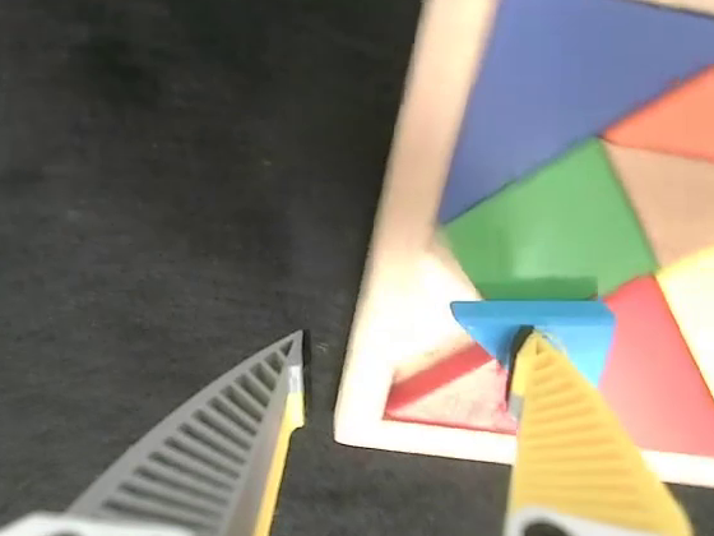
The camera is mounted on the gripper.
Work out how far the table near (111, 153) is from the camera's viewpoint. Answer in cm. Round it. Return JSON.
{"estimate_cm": 12}
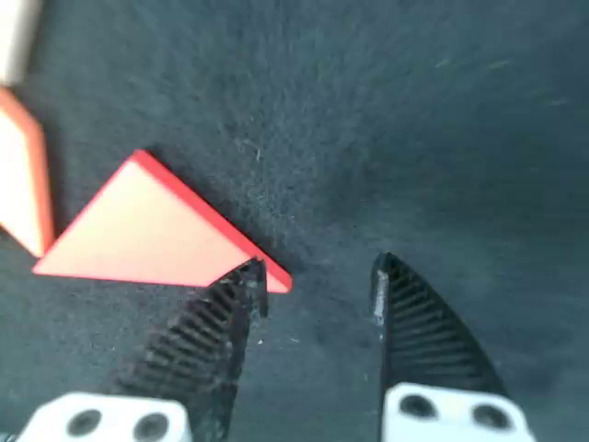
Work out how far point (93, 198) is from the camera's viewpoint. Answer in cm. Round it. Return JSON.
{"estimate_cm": 14}
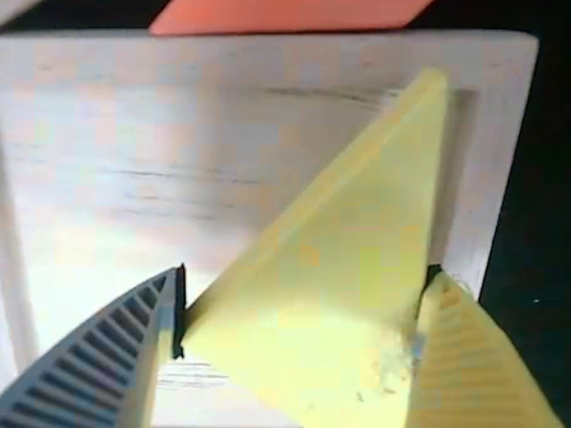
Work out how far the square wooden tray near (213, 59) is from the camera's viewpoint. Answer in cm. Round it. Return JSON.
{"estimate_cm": 11}
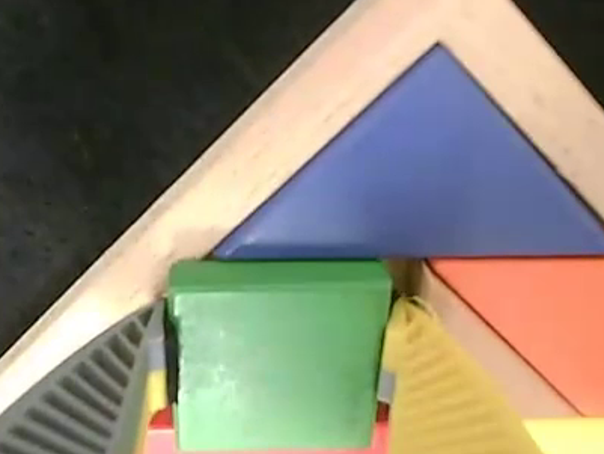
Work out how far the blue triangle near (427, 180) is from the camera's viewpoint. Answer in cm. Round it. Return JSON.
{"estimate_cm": 11}
